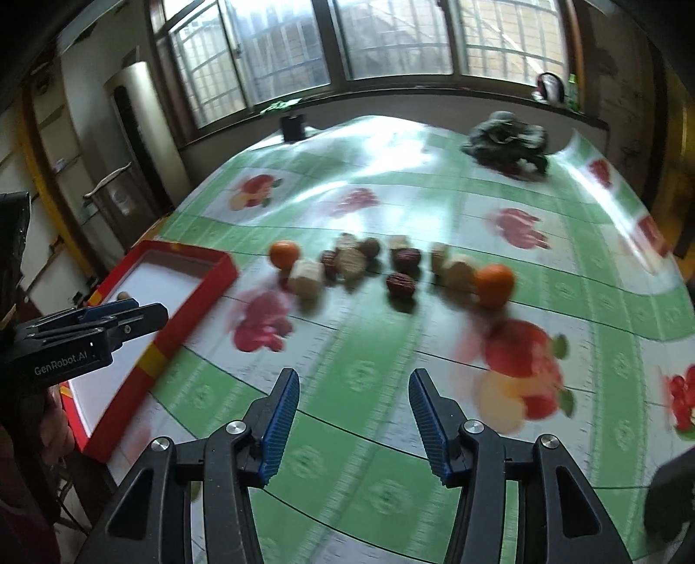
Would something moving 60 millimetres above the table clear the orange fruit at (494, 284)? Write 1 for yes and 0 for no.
1

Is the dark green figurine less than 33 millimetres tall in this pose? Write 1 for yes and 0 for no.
0

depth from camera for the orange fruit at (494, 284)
approximately 174 millimetres

